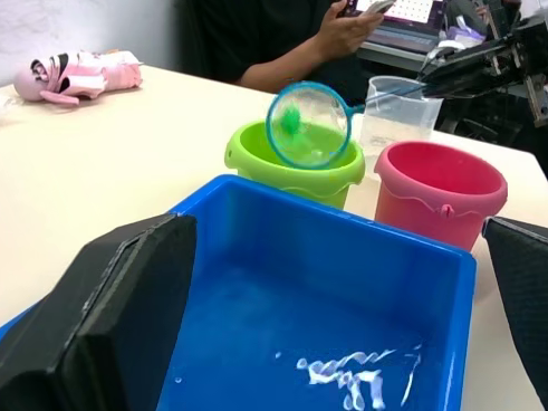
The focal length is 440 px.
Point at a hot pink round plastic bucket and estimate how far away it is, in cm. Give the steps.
Pixel: (439, 193)
Edges: (376, 172), (498, 211)
Apparent span = √((498 - 376)² + (211 - 172)²) = 128 px
Physical span ≈ 10.5 cm
Distance from the camera = focal length · physical span / apparent span = 440 · 10.5 / 128 = 36.1 cm
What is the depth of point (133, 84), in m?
0.713
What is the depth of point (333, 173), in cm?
34.5
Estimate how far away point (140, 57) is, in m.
0.909
